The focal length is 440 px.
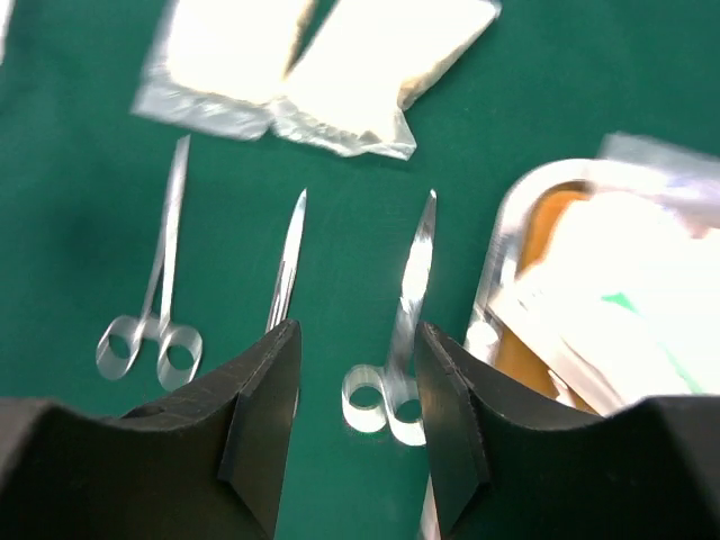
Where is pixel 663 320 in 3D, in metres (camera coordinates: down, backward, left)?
(0.024, -0.205, -0.143)

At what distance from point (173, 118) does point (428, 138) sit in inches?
6.55

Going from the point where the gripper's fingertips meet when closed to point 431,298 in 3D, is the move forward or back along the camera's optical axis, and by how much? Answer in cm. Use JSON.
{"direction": "forward", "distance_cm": 10.1}

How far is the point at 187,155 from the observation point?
0.290 metres

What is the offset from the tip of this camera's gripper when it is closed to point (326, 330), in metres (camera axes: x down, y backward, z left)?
(0.018, -0.113, 0.015)

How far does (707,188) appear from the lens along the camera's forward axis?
8.15 inches

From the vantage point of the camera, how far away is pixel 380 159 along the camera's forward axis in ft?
0.862

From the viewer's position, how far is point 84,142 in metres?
0.308

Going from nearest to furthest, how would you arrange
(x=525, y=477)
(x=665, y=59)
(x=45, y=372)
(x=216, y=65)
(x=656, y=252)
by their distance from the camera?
(x=525, y=477), (x=656, y=252), (x=665, y=59), (x=216, y=65), (x=45, y=372)

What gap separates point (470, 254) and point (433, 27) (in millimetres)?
125

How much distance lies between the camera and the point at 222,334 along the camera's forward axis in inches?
10.86

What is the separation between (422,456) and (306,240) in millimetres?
140

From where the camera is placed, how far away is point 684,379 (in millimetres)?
207

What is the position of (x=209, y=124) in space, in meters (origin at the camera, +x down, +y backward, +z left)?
(-0.091, -0.279, 0.094)

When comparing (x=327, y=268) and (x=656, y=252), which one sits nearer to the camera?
(x=656, y=252)

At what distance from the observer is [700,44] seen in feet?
0.760

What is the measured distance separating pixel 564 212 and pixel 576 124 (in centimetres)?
5.3

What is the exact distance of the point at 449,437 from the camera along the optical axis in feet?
0.289

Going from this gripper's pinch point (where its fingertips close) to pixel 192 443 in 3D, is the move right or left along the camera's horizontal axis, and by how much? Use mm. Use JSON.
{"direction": "left", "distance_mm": 19}

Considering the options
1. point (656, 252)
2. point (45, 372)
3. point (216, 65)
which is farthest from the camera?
point (45, 372)

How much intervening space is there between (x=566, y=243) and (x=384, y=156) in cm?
11.2

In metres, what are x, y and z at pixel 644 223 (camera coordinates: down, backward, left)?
(-0.022, -0.210, -0.137)

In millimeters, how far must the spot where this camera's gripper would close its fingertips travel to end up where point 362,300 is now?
110

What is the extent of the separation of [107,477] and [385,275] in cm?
21.6

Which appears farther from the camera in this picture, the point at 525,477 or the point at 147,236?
the point at 147,236

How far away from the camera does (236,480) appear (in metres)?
0.078

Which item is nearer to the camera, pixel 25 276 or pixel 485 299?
pixel 485 299
